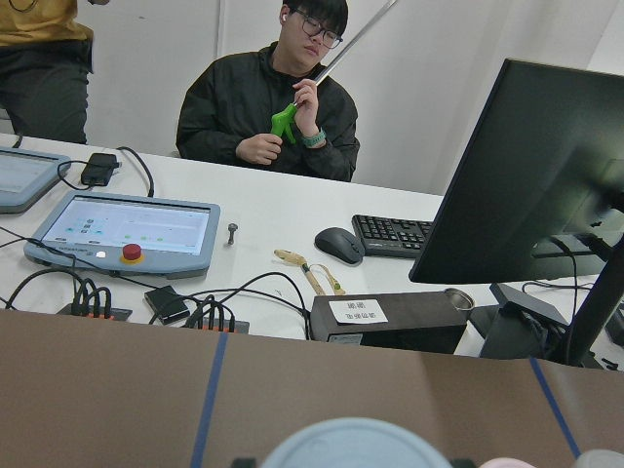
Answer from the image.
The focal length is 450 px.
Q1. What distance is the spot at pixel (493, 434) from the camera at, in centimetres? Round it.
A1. Maybe 49 centimetres.

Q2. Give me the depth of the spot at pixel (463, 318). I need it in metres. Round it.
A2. 0.71 metres from the camera.

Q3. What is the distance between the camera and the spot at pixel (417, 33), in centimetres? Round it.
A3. Around 218 centimetres.

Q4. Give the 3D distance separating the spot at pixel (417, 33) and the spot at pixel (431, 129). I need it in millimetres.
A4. Roughly 498 millimetres in a straight line.

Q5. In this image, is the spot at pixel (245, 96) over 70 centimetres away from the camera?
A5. yes

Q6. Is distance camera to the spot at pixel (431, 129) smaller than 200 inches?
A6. yes

